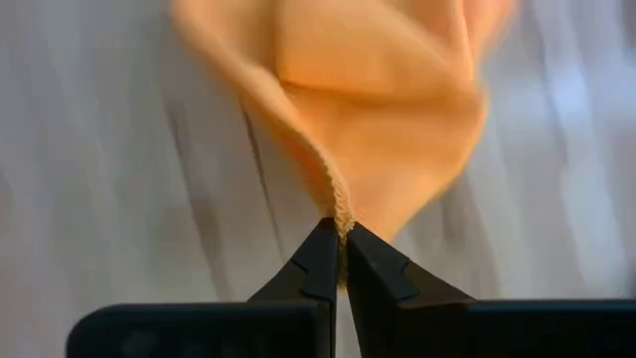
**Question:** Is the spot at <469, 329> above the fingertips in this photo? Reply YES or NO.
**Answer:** NO.

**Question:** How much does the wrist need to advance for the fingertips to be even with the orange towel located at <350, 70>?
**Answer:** Close to 9.8 cm.

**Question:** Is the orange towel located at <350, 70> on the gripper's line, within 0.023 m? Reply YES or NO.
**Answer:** NO

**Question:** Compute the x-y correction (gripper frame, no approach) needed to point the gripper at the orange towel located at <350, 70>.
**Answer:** You'd move 0.8 cm right and 4.9 cm up.

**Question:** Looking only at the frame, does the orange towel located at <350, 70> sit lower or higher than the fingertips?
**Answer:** The orange towel located at <350, 70> is higher in the frame.

